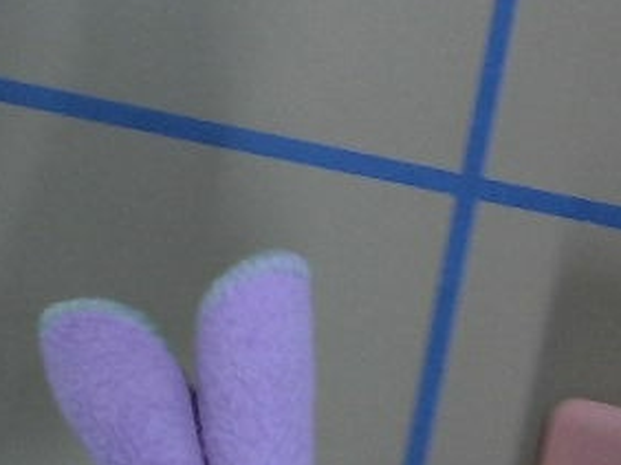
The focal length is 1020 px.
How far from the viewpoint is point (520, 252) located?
45.8cm

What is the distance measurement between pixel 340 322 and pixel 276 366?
230mm

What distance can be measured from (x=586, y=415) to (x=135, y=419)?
10.72 inches

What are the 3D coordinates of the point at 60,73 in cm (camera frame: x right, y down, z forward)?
(-10.3, -6.5, 40.9)

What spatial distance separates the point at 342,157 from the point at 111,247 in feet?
0.346

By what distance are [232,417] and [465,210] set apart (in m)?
0.264

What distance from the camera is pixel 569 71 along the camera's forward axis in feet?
1.515

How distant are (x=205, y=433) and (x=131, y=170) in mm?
224

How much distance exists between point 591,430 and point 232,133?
0.184m

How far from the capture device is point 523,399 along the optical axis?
460mm

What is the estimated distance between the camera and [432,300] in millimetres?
449

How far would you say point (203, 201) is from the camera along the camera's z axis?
1.392 ft

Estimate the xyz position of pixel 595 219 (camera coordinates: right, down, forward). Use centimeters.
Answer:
(12.3, -0.7, 46.6)

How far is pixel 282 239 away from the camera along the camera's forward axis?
43.3 cm

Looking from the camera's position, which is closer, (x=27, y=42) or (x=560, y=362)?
(x=27, y=42)

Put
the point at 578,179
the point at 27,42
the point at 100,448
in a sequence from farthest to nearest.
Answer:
1. the point at 578,179
2. the point at 27,42
3. the point at 100,448

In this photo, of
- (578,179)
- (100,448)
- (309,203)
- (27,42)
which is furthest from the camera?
(578,179)

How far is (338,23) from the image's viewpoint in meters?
0.436

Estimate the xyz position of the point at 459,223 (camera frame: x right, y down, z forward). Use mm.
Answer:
(63, -4, 452)

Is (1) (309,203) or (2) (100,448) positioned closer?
(2) (100,448)

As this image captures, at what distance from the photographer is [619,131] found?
1.535 ft

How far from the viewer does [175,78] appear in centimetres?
42.0
